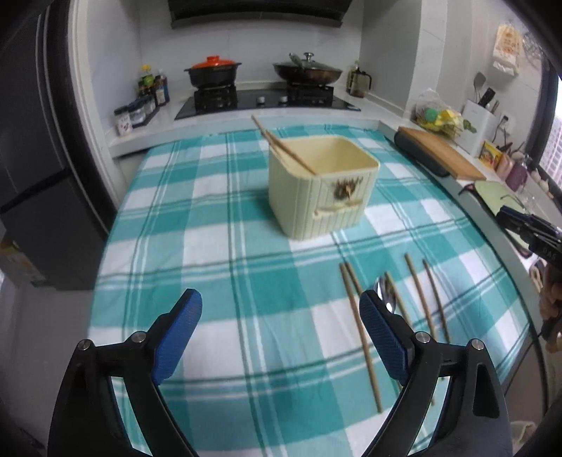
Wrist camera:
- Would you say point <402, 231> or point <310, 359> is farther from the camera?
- Seen from the camera, of point <402, 231> and point <310, 359> the further one is point <402, 231>.
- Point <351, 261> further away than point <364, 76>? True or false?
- False
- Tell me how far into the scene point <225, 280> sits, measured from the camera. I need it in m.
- The range from the camera to point <225, 280> is 0.303 m.
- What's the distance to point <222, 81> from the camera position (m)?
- The depth of point <222, 81> is 0.706 m.
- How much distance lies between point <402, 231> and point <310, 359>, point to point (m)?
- The distance of point <402, 231> from point <310, 359> is about 0.299 m.
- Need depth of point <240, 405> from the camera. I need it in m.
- The distance from the camera to point <240, 405> is 0.187 m.
